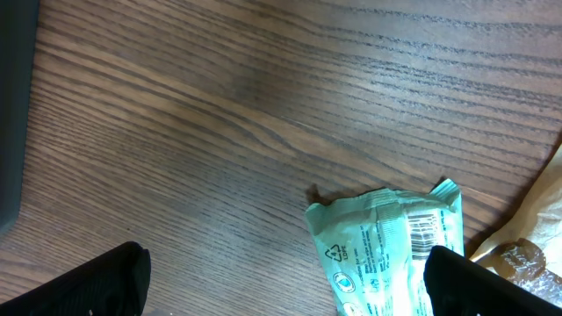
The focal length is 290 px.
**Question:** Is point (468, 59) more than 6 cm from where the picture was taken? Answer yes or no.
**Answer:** Yes

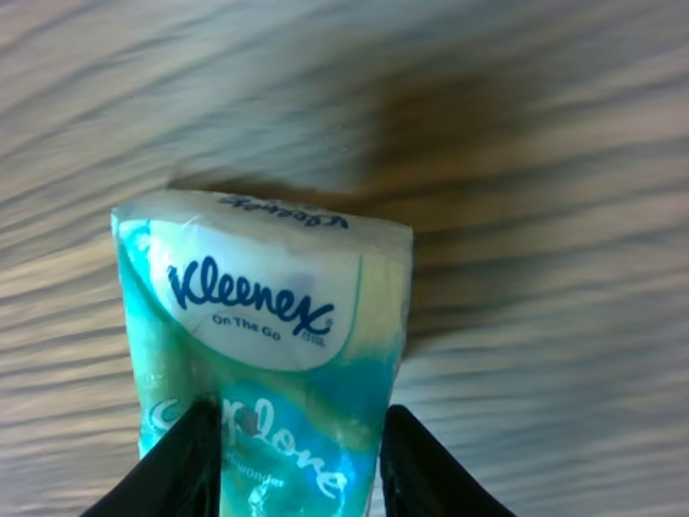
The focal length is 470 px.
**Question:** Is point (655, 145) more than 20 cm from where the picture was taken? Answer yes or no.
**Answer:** No

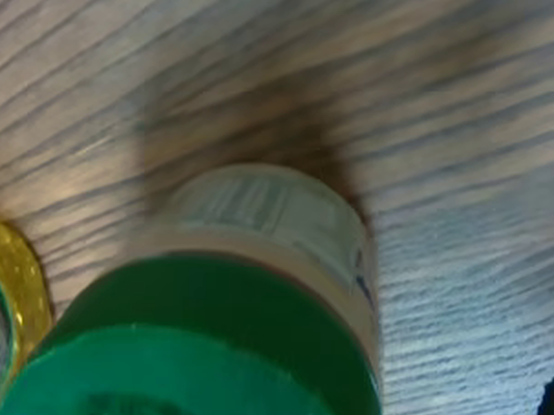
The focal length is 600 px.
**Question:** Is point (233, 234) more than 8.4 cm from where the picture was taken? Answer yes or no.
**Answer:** Yes

